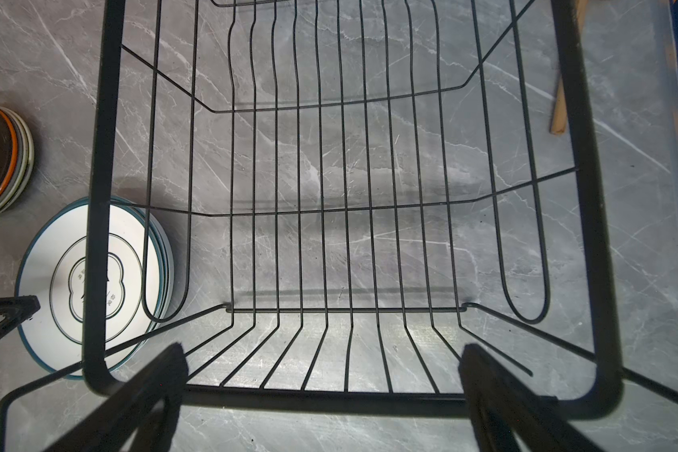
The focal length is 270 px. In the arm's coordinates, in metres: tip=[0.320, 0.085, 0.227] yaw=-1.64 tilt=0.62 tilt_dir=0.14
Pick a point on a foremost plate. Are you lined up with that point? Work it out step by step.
Foremost plate: at (51, 274)
Spot straight below the gripper: (351, 279)
Error right in the picture ≈ -0.368 m
Error up in the picture ≈ 0.003 m
Picture right, in the arm's axes = (cos(yaw), sin(yaw)) = (cos(-1.64), sin(-1.64)) = (-0.069, -0.998)
Picture up, in the arm's axes = (-sin(yaw), cos(yaw)) = (0.998, -0.069)
Move = error right * picture right + error up * picture up = -0.368 * (-0.069, -0.998) + 0.003 * (0.998, -0.069) = (0.028, 0.367) m
New position = tip + move = (0.320, 0.085) + (0.028, 0.367) = (0.348, 0.452) m
Length of the move = sqrt(0.028^2 + 0.367^2) = 0.368 m
Lined up (within 0.02 m)? 0.368 >= 0.02, so no
